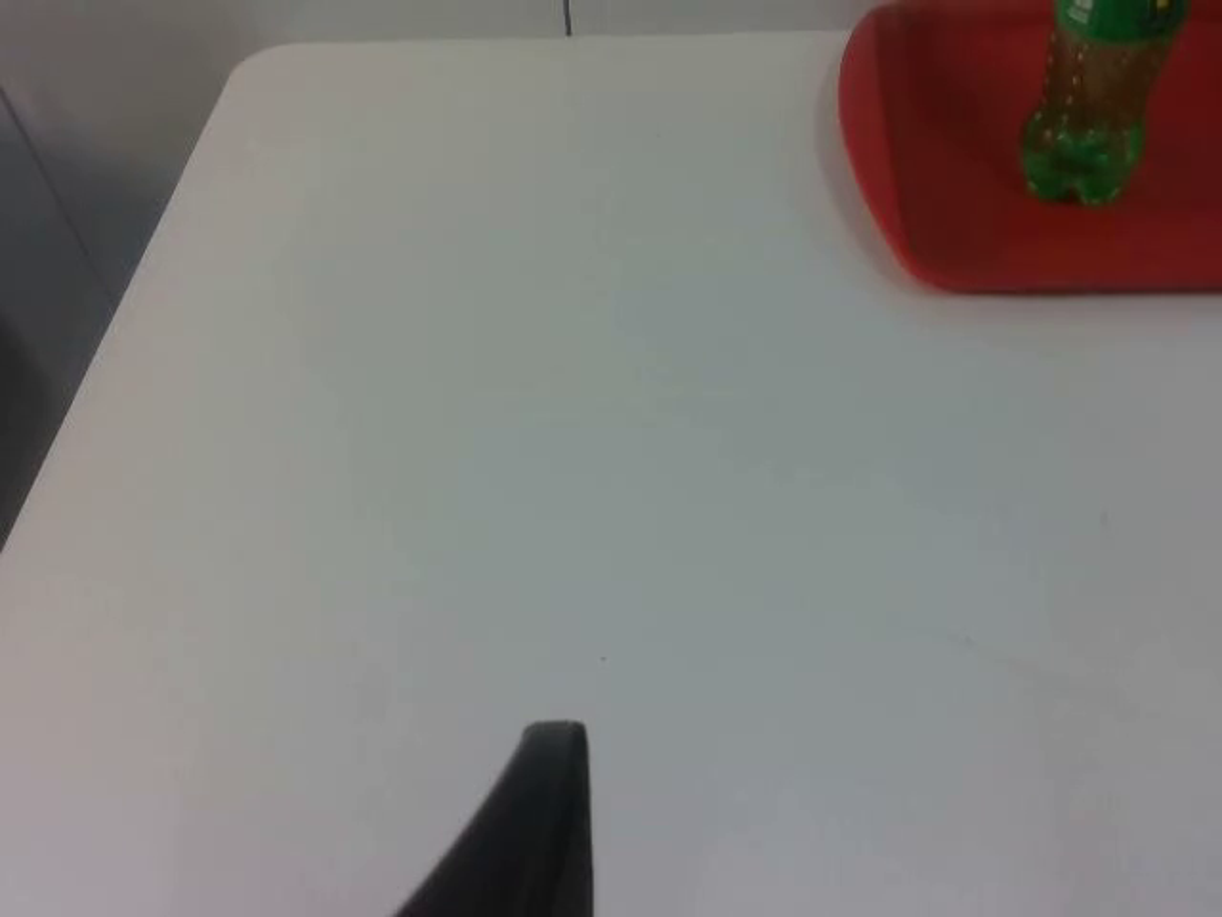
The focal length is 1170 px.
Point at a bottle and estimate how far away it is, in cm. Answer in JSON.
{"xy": [1083, 138], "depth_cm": 58.4}
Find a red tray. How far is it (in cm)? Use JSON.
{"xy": [940, 77], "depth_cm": 68.7}
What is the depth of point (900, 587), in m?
0.468
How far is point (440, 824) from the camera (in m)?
0.414
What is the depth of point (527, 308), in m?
0.587
